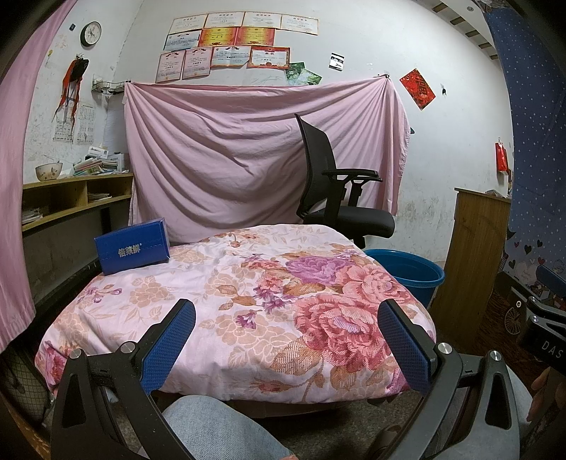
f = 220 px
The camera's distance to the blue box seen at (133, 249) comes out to 323 mm.
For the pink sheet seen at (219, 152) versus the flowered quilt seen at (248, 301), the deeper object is the pink sheet.
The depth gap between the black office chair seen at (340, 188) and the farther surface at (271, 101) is 305 mm.
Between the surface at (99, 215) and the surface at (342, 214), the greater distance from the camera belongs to the surface at (99, 215).
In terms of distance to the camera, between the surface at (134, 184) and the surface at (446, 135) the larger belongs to the surface at (446, 135).
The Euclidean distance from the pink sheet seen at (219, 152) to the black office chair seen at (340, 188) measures 767 mm.
